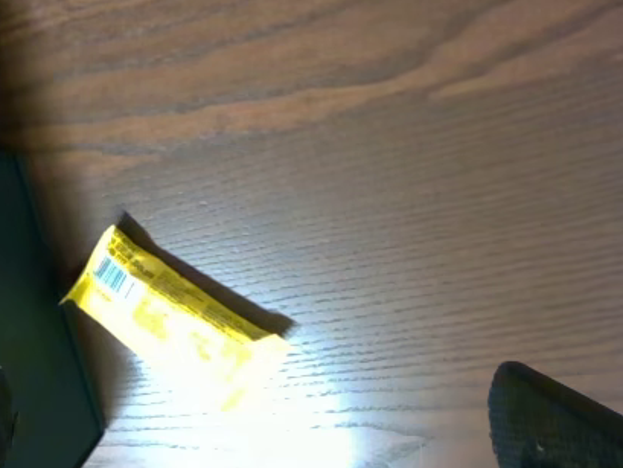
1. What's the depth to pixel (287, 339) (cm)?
27.5 cm.
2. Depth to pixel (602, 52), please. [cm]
23.4 cm.
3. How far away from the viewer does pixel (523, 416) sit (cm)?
9.1 cm.
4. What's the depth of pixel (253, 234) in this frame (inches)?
10.3 in.
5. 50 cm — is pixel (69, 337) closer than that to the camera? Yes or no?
Yes.
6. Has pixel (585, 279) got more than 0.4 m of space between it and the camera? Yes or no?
No.
